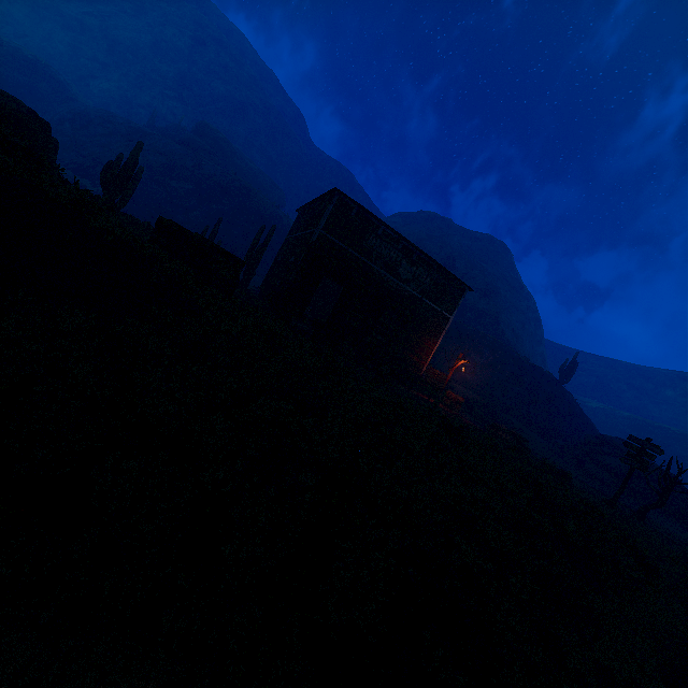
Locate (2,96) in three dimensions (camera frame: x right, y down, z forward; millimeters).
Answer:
(-12782, -9280, 12883)

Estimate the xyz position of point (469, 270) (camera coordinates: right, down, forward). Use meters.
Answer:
(19.44, -11.43, 53.41)

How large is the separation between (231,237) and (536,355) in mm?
49282

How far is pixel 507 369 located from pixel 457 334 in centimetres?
632

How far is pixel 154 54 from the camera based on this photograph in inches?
3002

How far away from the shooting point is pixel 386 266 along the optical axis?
19.2 m

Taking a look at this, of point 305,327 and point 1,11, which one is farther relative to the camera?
point 1,11

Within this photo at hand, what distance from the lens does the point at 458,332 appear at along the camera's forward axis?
38688 mm

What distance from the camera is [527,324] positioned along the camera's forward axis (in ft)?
184

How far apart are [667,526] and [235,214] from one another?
4815 centimetres

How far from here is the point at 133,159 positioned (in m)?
18.4

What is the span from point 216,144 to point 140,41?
49.0m

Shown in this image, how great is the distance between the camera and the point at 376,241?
18.6m

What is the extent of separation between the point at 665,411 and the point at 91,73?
13389 centimetres

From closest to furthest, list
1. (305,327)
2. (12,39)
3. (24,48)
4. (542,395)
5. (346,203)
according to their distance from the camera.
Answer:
(305,327), (346,203), (542,395), (24,48), (12,39)

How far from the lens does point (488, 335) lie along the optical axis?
3891cm

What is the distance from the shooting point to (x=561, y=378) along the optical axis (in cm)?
3891

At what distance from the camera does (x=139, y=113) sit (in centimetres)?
6588

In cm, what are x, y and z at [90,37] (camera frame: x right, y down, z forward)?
(-5046, -6117, 6856)

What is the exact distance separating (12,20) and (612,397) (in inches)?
5524

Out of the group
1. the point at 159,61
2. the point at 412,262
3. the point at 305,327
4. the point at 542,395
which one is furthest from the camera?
the point at 159,61

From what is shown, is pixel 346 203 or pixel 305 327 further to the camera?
pixel 346 203

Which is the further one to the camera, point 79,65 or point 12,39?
point 79,65
